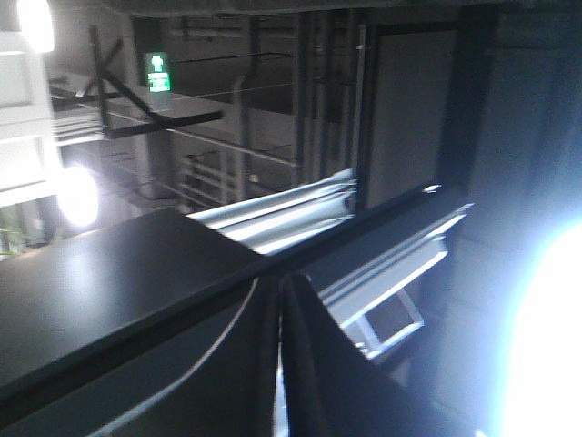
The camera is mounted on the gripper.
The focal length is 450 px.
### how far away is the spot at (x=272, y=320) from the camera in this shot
3.6 inches

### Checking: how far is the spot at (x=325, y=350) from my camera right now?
3.2 inches

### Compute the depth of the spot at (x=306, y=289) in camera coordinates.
4.2 inches

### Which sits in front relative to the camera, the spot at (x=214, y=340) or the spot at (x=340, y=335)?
the spot at (x=340, y=335)

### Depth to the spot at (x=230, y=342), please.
3.3 inches

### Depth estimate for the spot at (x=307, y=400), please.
2.6 inches

